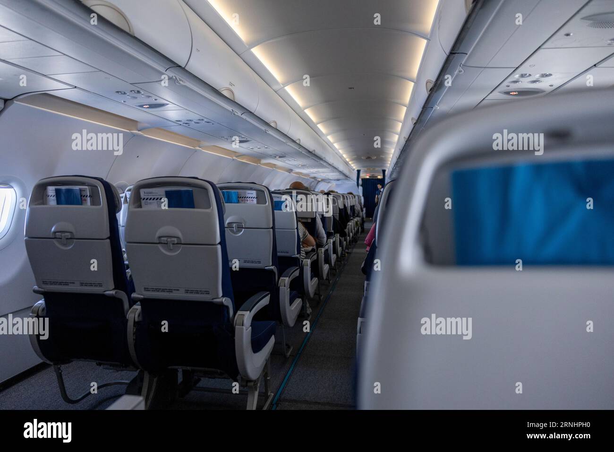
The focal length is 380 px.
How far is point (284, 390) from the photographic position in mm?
3484

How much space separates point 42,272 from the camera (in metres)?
2.80

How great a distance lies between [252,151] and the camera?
10023 millimetres

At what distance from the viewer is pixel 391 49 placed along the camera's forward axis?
20.7 feet

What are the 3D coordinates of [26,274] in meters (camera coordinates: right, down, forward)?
(-3.31, 0.57, 4.49)

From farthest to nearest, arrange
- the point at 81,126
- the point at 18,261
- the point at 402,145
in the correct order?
the point at 402,145, the point at 81,126, the point at 18,261

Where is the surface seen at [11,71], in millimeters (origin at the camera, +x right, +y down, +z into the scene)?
(-2530, -1323, 3246)

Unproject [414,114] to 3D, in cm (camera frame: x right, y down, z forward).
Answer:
(212, -220, 749)

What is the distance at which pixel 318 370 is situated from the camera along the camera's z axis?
3.88 m

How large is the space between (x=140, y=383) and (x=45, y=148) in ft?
11.6

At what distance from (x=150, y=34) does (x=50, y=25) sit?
0.83 meters

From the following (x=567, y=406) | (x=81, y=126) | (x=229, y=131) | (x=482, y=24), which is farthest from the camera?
(x=229, y=131)

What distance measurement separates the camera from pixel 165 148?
826 centimetres

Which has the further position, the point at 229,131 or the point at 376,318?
the point at 229,131

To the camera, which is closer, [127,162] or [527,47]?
[527,47]

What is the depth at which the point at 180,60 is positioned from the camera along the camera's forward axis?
3.75 metres

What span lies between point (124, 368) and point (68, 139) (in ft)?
12.8

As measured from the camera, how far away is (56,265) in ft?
9.07

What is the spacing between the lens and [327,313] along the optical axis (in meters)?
5.86

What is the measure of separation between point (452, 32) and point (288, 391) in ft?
11.8

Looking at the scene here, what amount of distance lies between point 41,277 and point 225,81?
3.24 metres

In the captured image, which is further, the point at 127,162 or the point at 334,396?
the point at 127,162

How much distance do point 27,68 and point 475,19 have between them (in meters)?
3.72
